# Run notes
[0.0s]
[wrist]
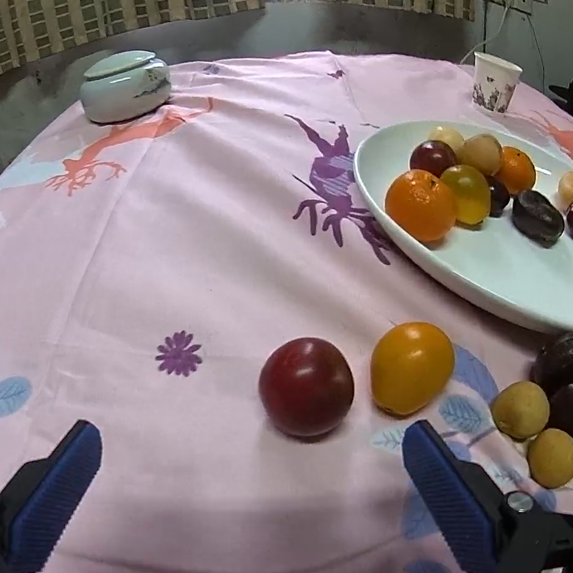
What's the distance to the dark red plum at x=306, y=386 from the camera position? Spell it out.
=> fourteen centimetres
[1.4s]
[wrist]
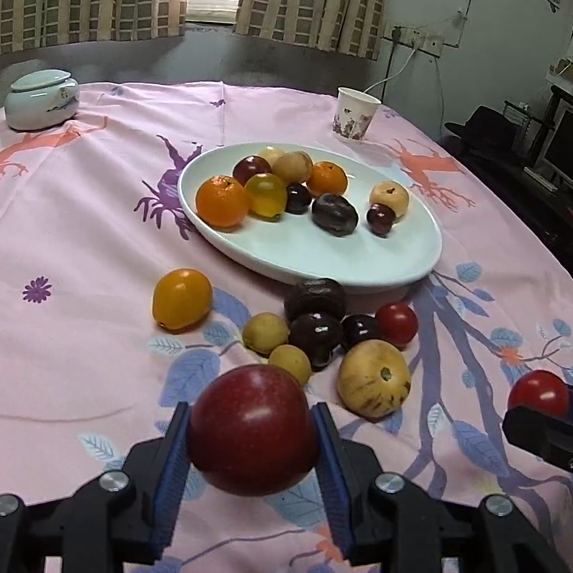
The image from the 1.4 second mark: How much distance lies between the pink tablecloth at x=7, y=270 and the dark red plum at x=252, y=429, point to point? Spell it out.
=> twenty-seven centimetres
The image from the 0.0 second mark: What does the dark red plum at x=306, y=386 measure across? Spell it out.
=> four centimetres
